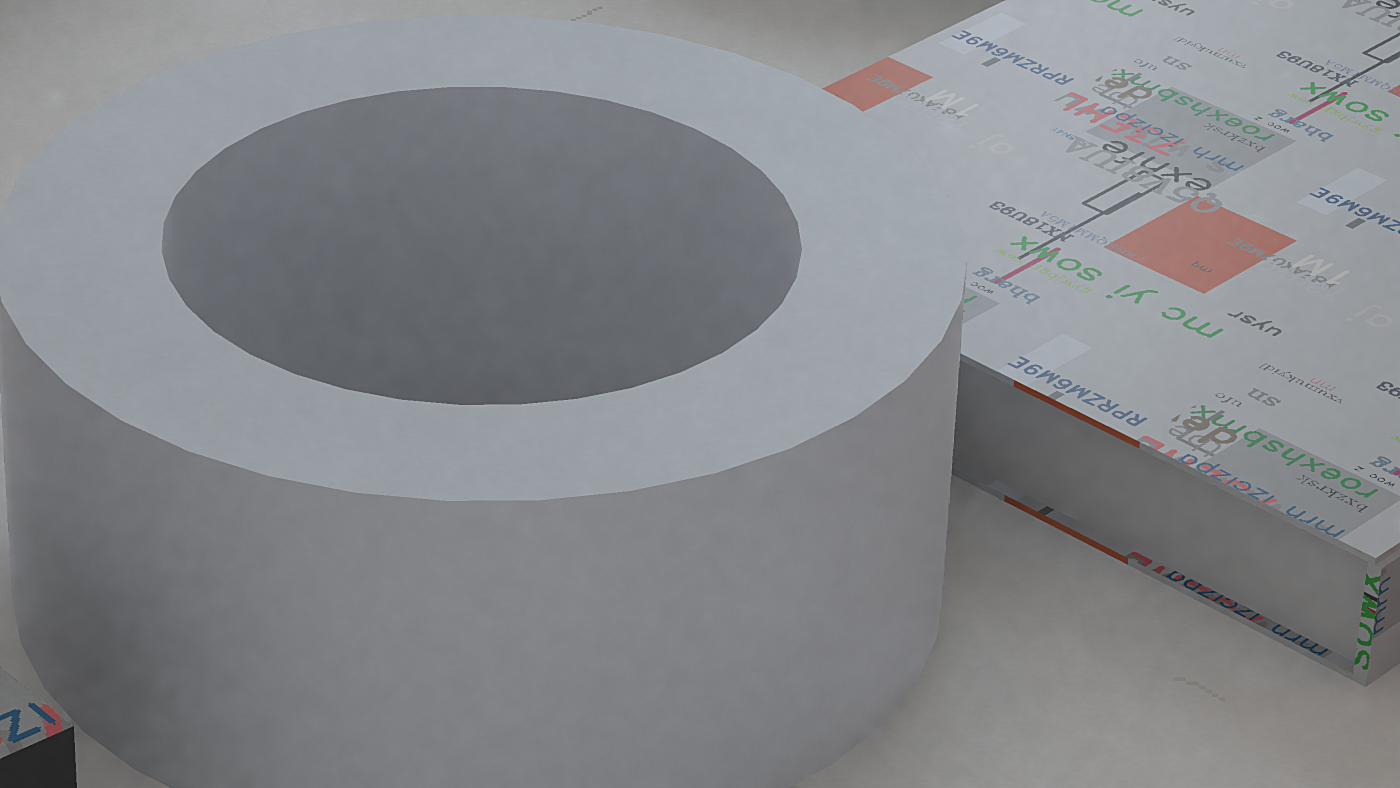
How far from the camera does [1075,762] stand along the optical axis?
1.741ft

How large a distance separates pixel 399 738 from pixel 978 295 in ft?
0.39

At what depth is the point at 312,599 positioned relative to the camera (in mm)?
496

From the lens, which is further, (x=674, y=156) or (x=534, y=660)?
(x=674, y=156)

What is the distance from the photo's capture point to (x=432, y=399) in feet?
1.94

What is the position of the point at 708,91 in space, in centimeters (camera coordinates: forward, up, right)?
(56.8, 3.8, 0.1)

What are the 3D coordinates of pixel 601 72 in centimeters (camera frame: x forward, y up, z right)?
(57.2, 4.1, -1.3)

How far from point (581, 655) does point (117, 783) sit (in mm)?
61

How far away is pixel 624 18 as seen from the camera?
0.69 meters

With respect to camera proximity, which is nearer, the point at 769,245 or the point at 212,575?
the point at 212,575

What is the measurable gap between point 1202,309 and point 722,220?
67 millimetres

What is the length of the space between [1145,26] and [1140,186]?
48mm

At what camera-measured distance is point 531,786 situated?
1.664 ft

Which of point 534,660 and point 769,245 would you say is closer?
point 534,660

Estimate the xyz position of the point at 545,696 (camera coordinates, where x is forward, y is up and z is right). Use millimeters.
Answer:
(501, -34, -17)

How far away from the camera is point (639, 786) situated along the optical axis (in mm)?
511

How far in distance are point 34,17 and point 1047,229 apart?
173mm

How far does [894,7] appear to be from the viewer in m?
0.70

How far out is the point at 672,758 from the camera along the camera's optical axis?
511mm

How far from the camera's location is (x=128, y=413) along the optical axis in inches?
19.66

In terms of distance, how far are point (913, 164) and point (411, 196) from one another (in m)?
0.07
